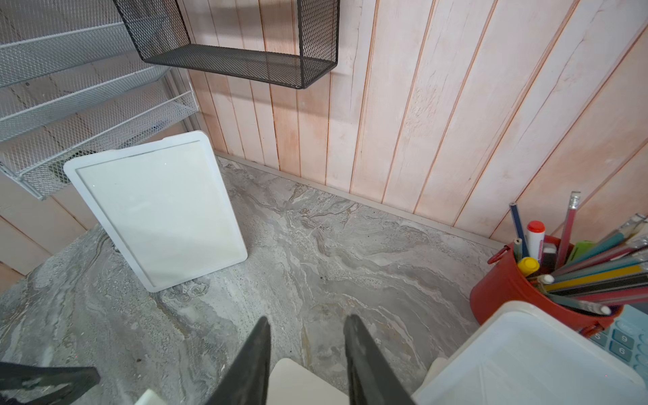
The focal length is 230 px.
Q1. Is the red pencil pot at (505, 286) within a radius of 200 millimetres around the gripper fingertips? Answer yes or no.
A1. No.

